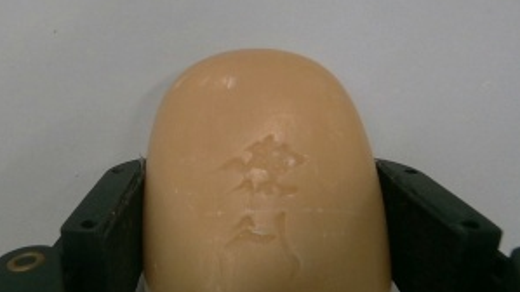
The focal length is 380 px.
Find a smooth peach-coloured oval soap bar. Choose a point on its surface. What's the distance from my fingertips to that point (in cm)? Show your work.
Where the fingertips would meet: at (251, 190), depth: about 11.4 cm
Smooth peach-coloured oval soap bar: at (268, 266), depth: about 7.2 cm
Forward = object depth - fingertip depth = 7.2 - 11.4 = -4.2 cm
Right of the fingertips: about 0.0 cm
Down from the fingertips: about 1.2 cm
Total distance = sqrt(forward^2 + right^2 + down^2) = sqrt((-4.2)^2 + 0.0^2 + 1.2^2) = 4.4 cm
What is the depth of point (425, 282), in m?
0.074
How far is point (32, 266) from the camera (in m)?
0.064
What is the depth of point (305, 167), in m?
0.078
